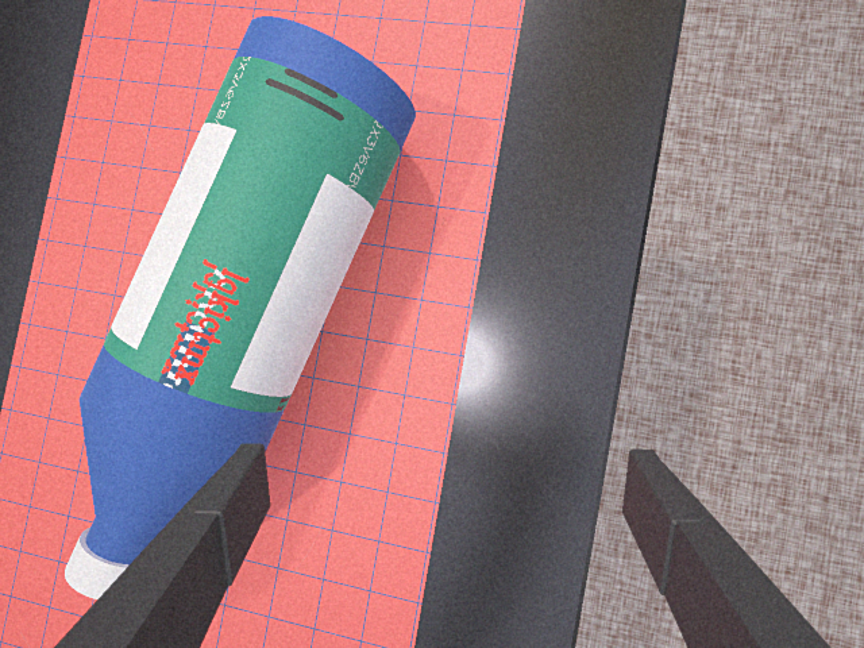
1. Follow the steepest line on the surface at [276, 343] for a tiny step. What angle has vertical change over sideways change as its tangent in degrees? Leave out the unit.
61
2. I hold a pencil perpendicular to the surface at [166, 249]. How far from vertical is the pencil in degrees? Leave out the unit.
21
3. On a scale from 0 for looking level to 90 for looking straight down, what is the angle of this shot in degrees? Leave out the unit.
80
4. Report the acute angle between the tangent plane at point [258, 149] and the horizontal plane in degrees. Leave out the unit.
8
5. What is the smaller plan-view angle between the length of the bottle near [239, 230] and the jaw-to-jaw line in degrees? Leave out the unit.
66
